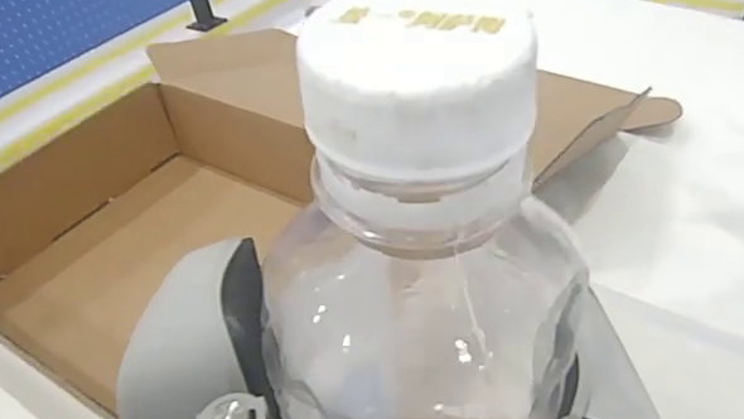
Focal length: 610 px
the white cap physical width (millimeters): 32
